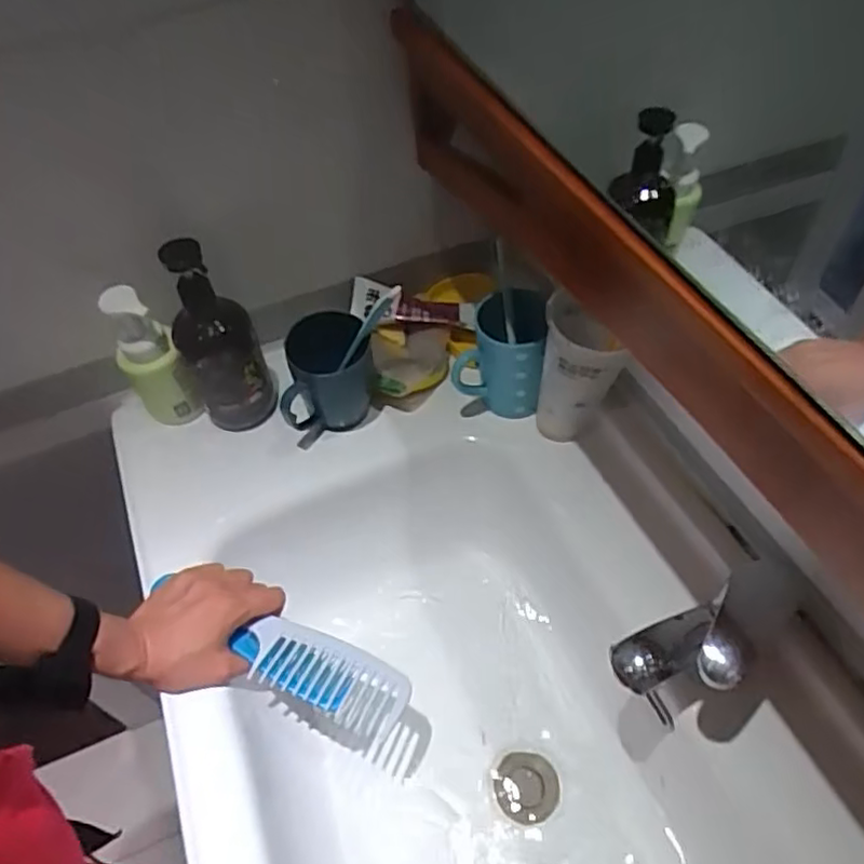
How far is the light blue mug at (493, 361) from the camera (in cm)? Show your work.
Edge pixels: (512, 288), (511, 419)
Real span ≈ 13.1 cm
Apparent span = √((512 - 511)² + (419 - 288)²) = 131 px
Focal length ≈ 690 px
Distance from the camera = focal length × real span / apparent span = 690 × 13.1 / 131 = 69.0 cm
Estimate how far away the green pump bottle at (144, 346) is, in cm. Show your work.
Edge pixels: (116, 284), (178, 425)
Real span ≈ 15.0 cm
Apparent span = √((178 - 116)² + (425 - 284)²) = 154 px
Distance from the camera = focal length × real span / apparent span = 690 × 15.0 / 154 = 67.2 cm
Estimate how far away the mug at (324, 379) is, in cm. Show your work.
Edge pixels: (326, 310), (326, 430)
Real span ≈ 12.1 cm
Apparent span = 430 - 310 = 120 px
Distance from the camera = focal length × real span / apparent span = 690 × 12.1 / 120 = 69.6 cm
